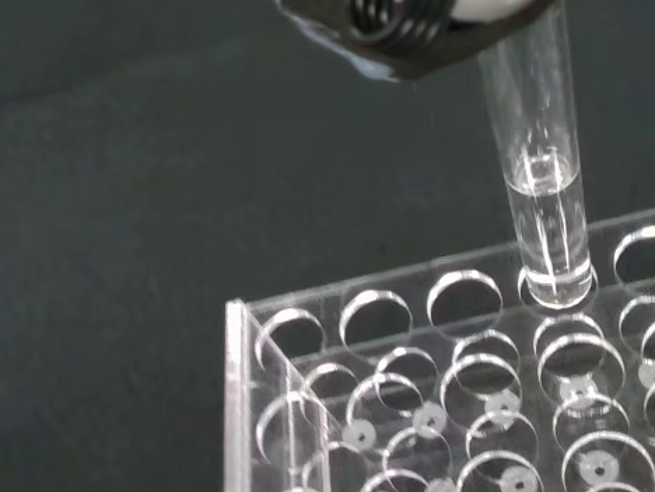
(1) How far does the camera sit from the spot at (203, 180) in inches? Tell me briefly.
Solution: The spot at (203, 180) sits about 14.7 in away.
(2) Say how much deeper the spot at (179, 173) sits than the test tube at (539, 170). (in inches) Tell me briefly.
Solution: 8.2 in.
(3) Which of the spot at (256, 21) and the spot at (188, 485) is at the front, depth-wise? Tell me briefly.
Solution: The spot at (188, 485) is closest.
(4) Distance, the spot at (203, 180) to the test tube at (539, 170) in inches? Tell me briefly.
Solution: approx 8.8 in
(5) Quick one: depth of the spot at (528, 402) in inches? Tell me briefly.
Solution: I'd estimate 10.5 in.
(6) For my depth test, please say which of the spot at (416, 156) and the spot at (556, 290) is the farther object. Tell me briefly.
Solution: It would be the spot at (416, 156).
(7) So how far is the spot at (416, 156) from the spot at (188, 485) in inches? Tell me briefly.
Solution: They're about 6.0 in apart.
